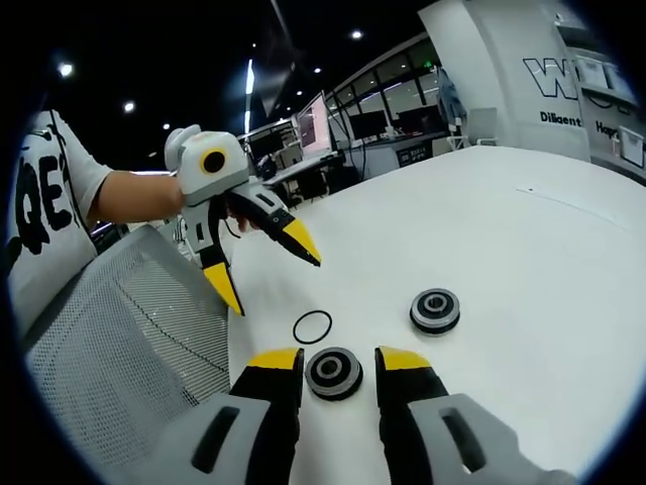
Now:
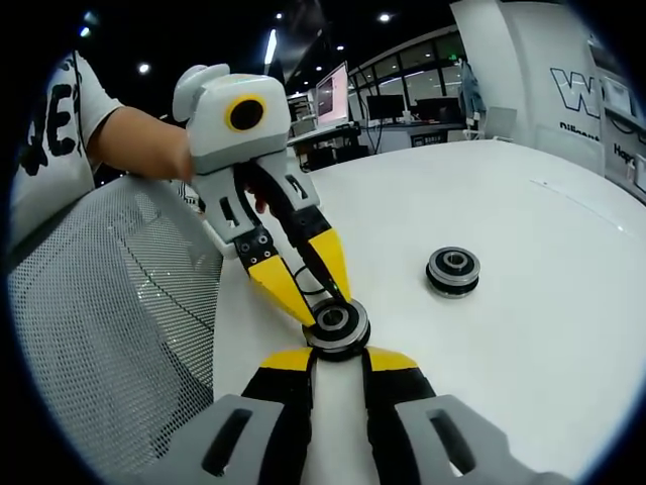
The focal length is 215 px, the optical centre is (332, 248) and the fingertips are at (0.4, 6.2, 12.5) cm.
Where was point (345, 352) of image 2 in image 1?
[343, 394]
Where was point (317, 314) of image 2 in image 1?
[316, 364]
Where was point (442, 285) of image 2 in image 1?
[426, 328]
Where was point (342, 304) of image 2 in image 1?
[336, 354]
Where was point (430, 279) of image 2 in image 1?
[414, 323]
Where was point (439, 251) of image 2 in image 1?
[420, 295]
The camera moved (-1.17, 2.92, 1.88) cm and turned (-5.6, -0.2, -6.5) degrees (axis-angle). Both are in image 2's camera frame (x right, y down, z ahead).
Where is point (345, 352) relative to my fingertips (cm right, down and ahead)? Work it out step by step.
In image 1: (343, 394)
Lens distortion: too large to triangulate
Estimated depth ≈ 11.4 cm
Right of the camera ≈ 0.7 cm
Down from the camera ≈ 6.0 cm
From the fingertips = (right, down, depth) − fingertips = (0.7, 6.0, 11.4) − (0.4, 6.2, 12.5) = (0.3, -0.2, -1.1) cm
Between the fingers? yes
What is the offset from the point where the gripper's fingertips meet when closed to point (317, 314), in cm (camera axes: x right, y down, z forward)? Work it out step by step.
In image 1: (316, 364)
Lens distortion: too large to triangulate
Estimated depth ≈ 13.1 cm
Right of the camera ≈ -1.0 cm
Down from the camera ≈ 4.2 cm
From the fingertips = (right, down, depth) − fingertips = (-1.0, 4.2, 13.1) − (0.4, 6.2, 12.5) = (-1.4, -2.0, 0.6) cm
Between the fingers? no
